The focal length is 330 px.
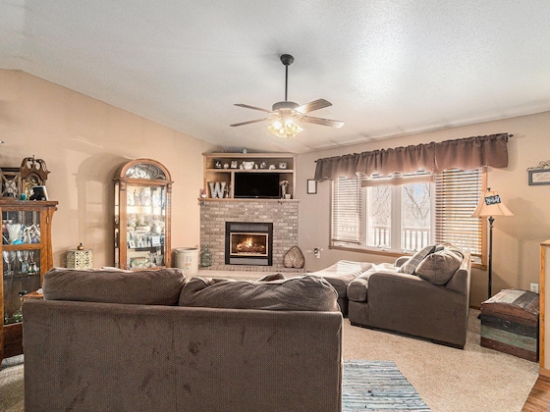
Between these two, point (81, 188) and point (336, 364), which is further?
point (81, 188)

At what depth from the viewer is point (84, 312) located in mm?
1663

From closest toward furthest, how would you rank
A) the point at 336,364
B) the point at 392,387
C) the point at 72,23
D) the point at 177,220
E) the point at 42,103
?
the point at 336,364 → the point at 392,387 → the point at 72,23 → the point at 42,103 → the point at 177,220

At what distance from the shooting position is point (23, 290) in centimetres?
329

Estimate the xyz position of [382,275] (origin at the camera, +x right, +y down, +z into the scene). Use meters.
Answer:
(1.11, 0.72, 3.35)

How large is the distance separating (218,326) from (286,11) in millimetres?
2205

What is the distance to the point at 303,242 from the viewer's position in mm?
6277

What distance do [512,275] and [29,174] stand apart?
599 cm

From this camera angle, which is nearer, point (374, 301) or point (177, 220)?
point (374, 301)

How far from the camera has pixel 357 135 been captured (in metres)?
5.16

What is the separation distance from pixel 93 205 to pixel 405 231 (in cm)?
477

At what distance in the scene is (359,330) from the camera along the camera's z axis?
3.47 meters

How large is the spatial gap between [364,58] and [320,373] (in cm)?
259

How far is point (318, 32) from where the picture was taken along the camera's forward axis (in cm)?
260

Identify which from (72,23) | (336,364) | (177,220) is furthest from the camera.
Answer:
(177,220)

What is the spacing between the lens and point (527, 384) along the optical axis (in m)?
2.40

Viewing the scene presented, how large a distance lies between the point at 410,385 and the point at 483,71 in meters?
2.74

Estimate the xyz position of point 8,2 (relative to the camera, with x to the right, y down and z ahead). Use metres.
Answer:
(-2.34, -1.79, 2.89)

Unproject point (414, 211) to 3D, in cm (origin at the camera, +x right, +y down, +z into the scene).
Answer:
(212, 8, 488)

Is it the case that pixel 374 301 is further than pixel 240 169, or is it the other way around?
pixel 240 169

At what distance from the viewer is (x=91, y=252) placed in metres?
4.78

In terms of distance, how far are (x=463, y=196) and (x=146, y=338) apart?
4.24m

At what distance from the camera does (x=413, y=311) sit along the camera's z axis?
319 cm
